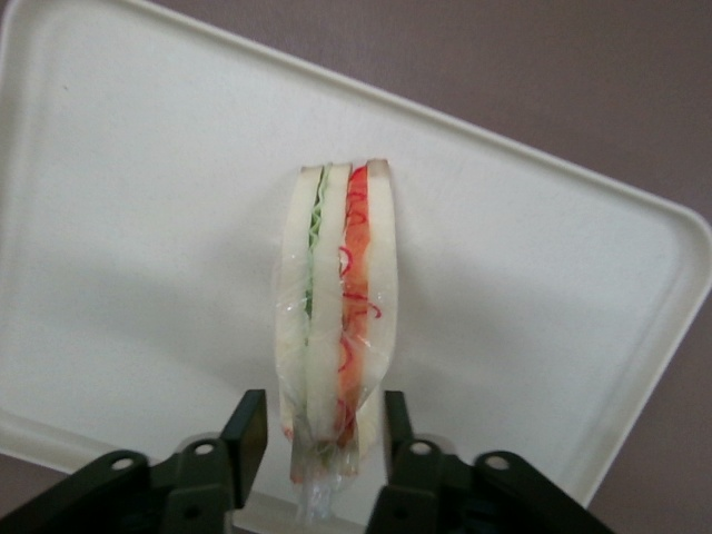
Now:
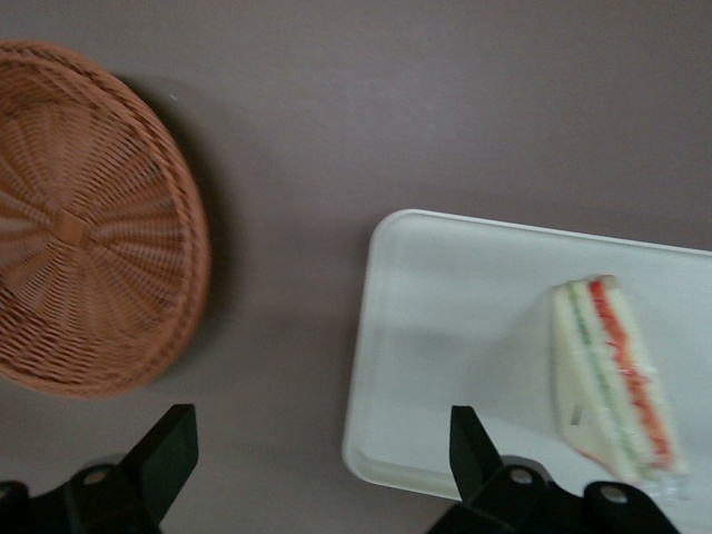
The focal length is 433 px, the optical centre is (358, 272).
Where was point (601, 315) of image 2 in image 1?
[351, 213]
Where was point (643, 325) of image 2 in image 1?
[426, 254]
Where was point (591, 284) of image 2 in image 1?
[354, 170]
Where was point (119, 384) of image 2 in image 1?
out of view
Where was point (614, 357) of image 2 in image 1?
[341, 270]
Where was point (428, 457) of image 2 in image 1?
[95, 418]
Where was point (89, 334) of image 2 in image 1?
out of view
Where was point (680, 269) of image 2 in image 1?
[485, 175]
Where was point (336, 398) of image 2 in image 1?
out of view
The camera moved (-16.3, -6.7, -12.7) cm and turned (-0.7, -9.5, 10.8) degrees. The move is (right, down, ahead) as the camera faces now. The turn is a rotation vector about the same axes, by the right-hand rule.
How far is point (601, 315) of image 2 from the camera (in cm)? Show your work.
Same point in image 1: (351, 213)
Lens distortion: small
With the camera's turn undone = (351, 213) rotated by (0.7, 9.5, -10.8) degrees = (411, 203)
Disparity in x = 411 - 601 = -190 px
Pixels from centre = 411 - 358 = 53 px
Depth = (focal length * move right - pixels from centre * move ahead) / disparity = (433 * (-16.3) - 53 * (-12.7)) / (-190) = (-7057.9 - (-673.1)) / (-190) = -6384.8 / (-190) = 33.6 cm
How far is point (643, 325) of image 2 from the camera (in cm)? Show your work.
Same point in image 1: (426, 254)
Lens distortion: small
With the camera's turn undone = (426, 254) rotated by (0.7, 9.5, -10.8) degrees = (497, 228)
Disparity in x = 497 - 643 = -146 px
Pixels from centre = 497 - 358 = 139 px
Depth = (focal length * move right - pixels from centre * move ahead) / disparity = (433 * (-16.3) - 139 * (-12.7)) / (-146) = (-7057.9 - (-1765.3)) / (-146) = -5292.6 / (-146) = 36.3 cm
